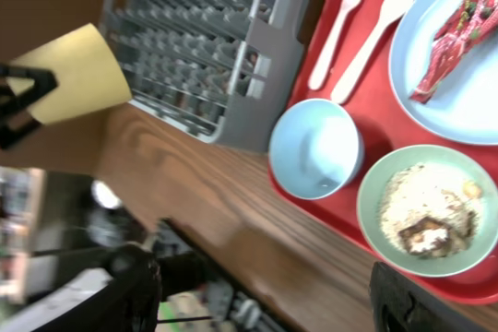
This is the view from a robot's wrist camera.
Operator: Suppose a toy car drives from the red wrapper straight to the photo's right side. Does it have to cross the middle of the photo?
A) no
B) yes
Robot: A
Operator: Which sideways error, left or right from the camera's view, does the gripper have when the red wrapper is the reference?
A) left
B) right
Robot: A
